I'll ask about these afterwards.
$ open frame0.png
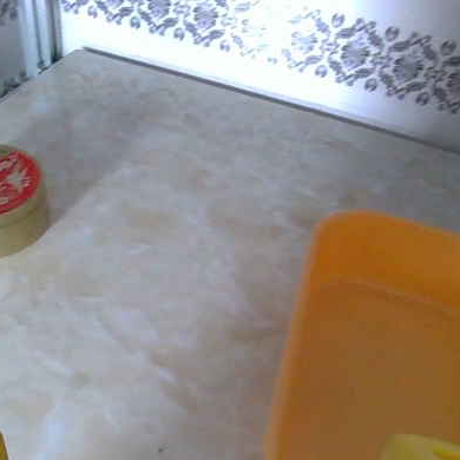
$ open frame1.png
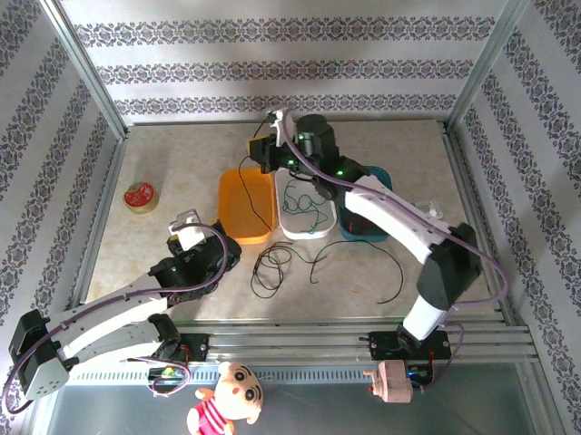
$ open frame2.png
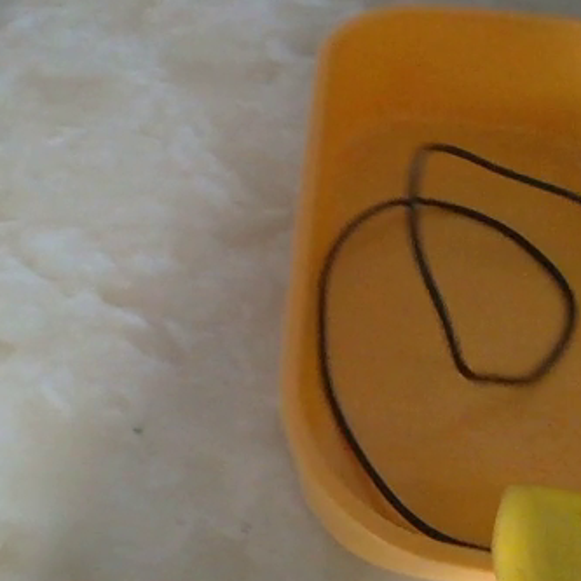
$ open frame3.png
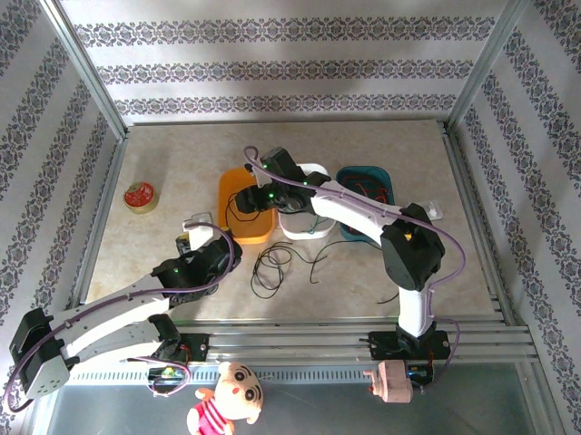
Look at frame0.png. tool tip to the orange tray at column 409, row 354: 0.284 metres
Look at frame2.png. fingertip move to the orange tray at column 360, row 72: 0.068 metres to the right; 0.014 metres up; 0.257 metres forward
